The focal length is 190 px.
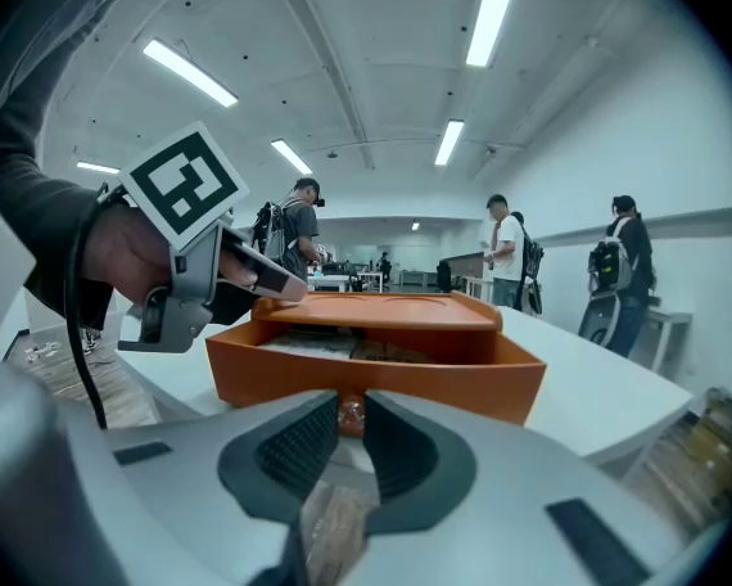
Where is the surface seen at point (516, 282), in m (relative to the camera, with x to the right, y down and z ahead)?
(1.462, -0.108, 1.636)

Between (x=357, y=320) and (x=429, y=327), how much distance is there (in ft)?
0.190

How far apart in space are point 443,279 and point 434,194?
2.237 meters

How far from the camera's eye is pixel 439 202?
13.587 ft

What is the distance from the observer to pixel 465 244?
190.95 inches

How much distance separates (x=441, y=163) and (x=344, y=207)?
2415mm

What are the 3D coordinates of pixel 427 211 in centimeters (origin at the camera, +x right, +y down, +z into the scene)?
(142.6, -188.7, 424.5)

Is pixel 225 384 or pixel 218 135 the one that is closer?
pixel 225 384

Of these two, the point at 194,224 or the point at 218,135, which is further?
the point at 218,135

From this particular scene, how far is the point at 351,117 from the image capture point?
98.72 inches

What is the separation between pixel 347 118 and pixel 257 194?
337.4 centimetres

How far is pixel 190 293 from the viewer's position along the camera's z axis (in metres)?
0.097

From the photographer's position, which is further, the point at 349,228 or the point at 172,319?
the point at 349,228

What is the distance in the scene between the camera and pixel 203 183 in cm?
8.7

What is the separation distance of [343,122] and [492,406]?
412.9cm

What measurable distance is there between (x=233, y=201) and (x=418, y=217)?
478.2 centimetres

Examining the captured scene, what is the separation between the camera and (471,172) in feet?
12.118

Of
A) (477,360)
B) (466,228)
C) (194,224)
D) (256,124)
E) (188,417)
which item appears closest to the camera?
(194,224)

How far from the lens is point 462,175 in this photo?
12.725 feet

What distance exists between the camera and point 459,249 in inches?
201.00

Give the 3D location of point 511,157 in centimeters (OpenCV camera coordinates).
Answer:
(272.7, -249.5, 272.3)

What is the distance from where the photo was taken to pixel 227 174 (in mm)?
96

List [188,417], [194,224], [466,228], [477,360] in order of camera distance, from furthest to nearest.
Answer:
1. [466,228]
2. [477,360]
3. [188,417]
4. [194,224]
